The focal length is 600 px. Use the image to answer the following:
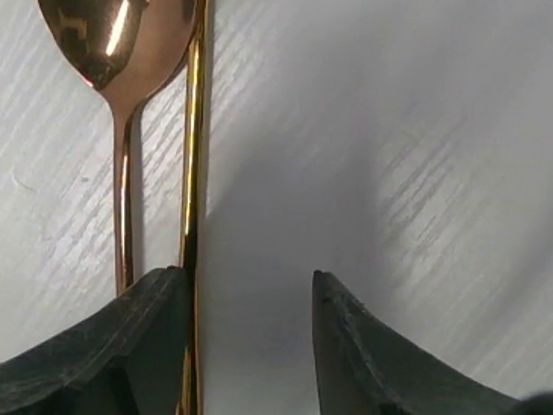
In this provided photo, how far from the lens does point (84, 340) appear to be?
0.095m

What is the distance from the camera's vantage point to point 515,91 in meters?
0.142

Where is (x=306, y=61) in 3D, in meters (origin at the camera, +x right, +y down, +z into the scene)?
(0.007, -0.035, 0.143)

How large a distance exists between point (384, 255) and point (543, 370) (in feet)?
0.177

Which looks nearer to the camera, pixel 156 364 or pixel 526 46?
pixel 156 364

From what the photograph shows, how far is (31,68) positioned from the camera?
14.7 cm

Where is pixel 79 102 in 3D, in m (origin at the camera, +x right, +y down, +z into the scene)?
(-0.050, -0.027, 0.148)

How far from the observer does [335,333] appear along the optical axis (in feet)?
0.328

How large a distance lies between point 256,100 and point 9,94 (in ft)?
0.206

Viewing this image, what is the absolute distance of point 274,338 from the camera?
6.31 inches

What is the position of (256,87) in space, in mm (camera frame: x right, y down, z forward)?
(-5, -29, 145)

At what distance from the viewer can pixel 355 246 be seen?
0.502 feet

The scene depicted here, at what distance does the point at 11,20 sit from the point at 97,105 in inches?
1.15

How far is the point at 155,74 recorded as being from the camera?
13.7 cm

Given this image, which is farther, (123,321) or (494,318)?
(494,318)

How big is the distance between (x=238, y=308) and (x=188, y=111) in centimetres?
5.4

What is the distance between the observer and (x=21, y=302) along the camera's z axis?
0.531ft

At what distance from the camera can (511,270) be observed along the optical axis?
15.2 cm

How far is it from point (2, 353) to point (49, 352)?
90 millimetres

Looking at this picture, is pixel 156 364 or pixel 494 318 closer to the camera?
pixel 156 364

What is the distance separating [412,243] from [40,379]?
101mm
